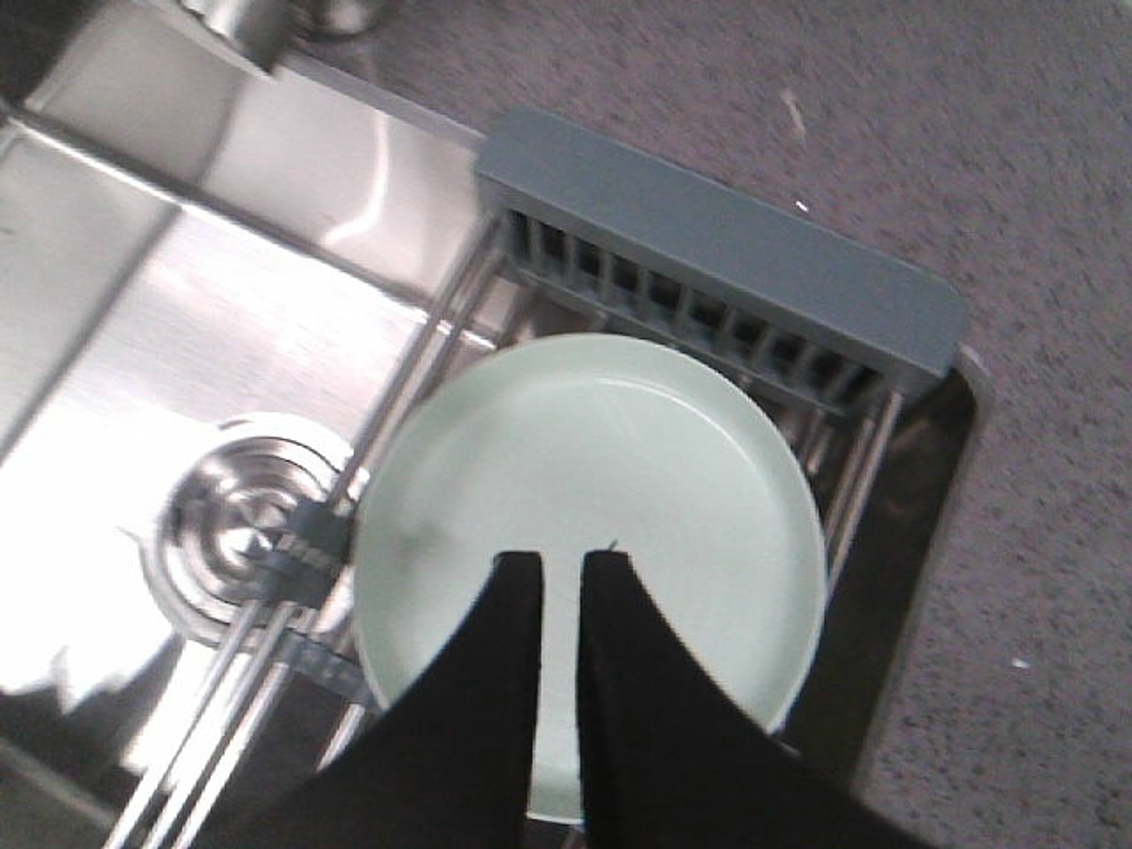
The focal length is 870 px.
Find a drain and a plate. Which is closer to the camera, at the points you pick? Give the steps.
Drain: pixel (225, 513), depth ~ 52.9 cm
Plate: pixel (572, 446), depth ~ 37.9 cm
Comparison: 37.9 < 52.9
Closer: plate
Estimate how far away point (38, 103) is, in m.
0.57
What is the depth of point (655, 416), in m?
0.37
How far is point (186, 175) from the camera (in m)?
0.57
